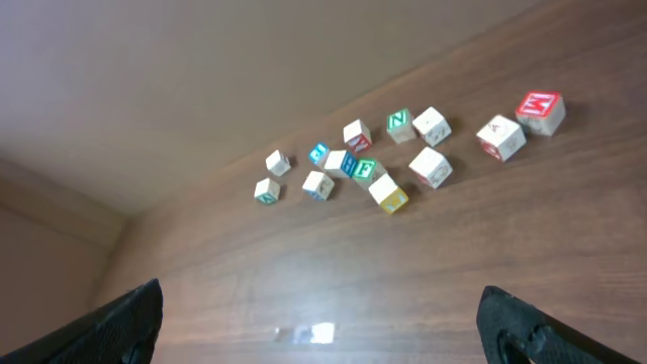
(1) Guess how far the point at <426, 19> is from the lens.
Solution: approximately 0.457 m
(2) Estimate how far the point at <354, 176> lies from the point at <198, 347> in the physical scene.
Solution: approximately 0.346 m
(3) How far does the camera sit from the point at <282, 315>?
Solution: approximately 0.419 m
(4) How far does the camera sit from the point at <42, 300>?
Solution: approximately 0.812 m
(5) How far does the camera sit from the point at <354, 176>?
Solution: approximately 0.432 m
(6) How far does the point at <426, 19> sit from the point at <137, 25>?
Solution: approximately 0.433 m
